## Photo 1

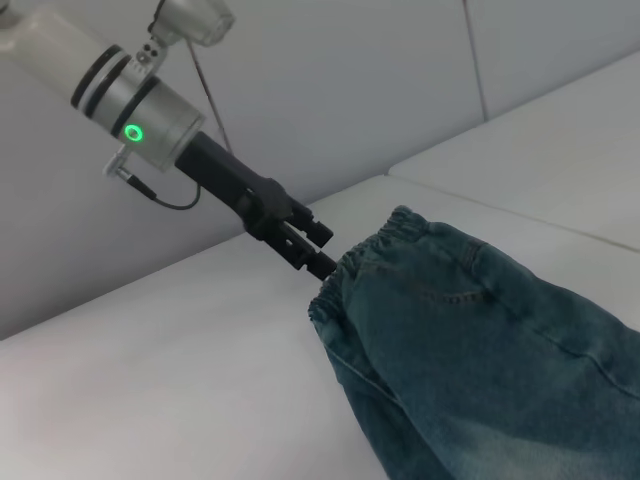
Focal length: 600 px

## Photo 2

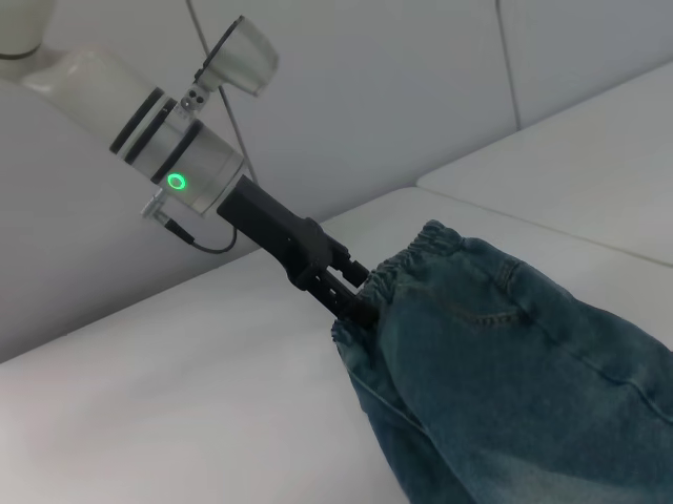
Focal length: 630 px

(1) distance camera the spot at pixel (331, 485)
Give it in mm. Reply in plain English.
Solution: Close to 398 mm.
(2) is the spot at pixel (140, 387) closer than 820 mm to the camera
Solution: Yes.
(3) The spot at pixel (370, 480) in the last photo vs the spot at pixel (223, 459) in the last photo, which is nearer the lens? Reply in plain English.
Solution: The spot at pixel (370, 480) in the last photo sits closer.
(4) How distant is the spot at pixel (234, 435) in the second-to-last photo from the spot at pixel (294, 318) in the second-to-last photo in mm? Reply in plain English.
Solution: Just about 153 mm.
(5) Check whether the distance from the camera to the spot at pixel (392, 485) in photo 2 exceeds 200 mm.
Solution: Yes.
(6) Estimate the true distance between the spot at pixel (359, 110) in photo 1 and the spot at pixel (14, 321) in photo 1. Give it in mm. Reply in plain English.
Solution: It's about 532 mm.
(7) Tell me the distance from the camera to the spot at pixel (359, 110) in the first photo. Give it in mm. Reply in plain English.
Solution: Somewhere near 862 mm.
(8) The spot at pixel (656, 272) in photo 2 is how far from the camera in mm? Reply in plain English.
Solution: 505 mm.
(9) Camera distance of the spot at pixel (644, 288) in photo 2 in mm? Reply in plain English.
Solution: About 489 mm from the camera.
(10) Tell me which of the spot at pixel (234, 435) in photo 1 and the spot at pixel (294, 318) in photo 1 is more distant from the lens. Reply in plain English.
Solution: The spot at pixel (294, 318) in photo 1 is further.
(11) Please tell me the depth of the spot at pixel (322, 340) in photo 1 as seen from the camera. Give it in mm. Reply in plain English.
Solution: Close to 508 mm.
